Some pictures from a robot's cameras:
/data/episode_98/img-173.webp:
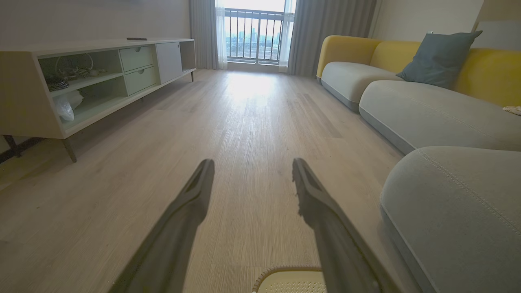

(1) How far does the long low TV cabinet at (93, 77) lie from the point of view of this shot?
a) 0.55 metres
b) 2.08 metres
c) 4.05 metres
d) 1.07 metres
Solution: d
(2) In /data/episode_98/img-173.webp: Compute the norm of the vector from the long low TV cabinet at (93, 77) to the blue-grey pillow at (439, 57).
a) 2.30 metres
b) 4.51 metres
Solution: a
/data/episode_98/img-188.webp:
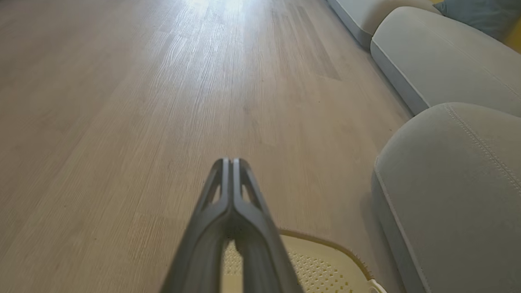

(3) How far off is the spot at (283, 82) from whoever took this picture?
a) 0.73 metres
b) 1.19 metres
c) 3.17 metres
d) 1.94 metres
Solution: b
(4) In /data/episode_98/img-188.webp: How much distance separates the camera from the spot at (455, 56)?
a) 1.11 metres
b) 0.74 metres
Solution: a
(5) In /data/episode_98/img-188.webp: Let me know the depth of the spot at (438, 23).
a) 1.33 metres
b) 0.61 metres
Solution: a
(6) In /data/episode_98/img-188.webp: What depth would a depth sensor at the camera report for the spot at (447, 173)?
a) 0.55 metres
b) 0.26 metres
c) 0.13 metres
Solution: a
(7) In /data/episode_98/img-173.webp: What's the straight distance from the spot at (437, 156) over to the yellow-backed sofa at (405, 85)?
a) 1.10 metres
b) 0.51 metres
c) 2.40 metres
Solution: a
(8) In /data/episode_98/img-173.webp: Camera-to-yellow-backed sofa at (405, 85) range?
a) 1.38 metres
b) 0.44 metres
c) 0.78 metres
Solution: a
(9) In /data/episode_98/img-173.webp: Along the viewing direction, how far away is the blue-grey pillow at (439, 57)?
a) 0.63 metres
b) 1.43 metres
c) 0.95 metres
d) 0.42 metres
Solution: b
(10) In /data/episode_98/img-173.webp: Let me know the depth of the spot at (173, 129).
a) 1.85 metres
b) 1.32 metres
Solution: b
